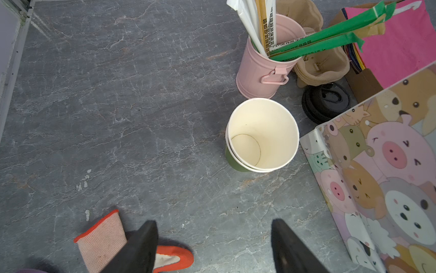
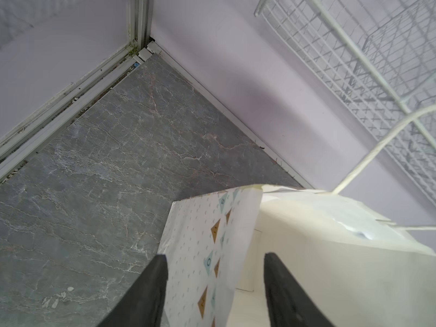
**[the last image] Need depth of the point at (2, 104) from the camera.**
260 millimeters.

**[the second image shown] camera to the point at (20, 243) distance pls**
248 millimeters.

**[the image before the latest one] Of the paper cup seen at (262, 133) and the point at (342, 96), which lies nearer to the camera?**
The paper cup seen at (262, 133).

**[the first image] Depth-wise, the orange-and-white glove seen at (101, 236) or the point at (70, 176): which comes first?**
The orange-and-white glove seen at (101, 236).

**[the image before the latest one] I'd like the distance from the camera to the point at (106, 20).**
395 millimeters.

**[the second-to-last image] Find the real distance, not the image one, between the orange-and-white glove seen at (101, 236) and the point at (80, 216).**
60 millimeters.

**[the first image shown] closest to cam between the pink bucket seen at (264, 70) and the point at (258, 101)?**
The point at (258, 101).

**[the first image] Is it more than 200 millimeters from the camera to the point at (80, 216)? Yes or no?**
Yes.

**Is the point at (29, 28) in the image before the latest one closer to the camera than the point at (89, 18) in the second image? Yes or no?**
No.

